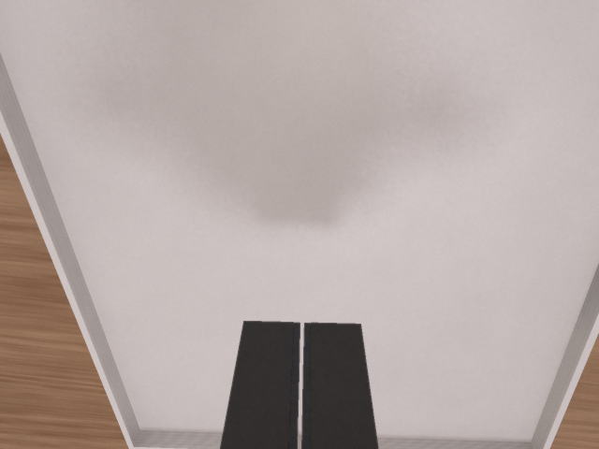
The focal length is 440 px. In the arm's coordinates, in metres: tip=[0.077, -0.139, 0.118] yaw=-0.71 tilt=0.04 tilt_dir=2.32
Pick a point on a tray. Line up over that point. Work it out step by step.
Tray: pixel (318, 198)
Where the gripper would land: (309, 241)
Gap right in the image ~ 0.003 m
Gap up in the image ~ 0.017 m
Image right, in the arm's axes = (cos(yaw), sin(yaw)) = (cos(-0.71), sin(-0.71)) = (0.758, -0.652)
Image up, in the arm's axes = (-sin(yaw), cos(yaw)) = (0.652, 0.758)
Move = gap right * image right + gap up * image up = 0.003 * (0.758, -0.652) + 0.017 * (0.652, 0.758) = (0.013, 0.011) m
New position = tip + move = (0.077, -0.139) + (0.013, 0.011) = (0.090, -0.128) m
Length of the move = sqrt(0.013**2 + 0.011**2) = 0.017 m
Lined up already (within 0.02 m)? 0.017 < 0.02, so yes
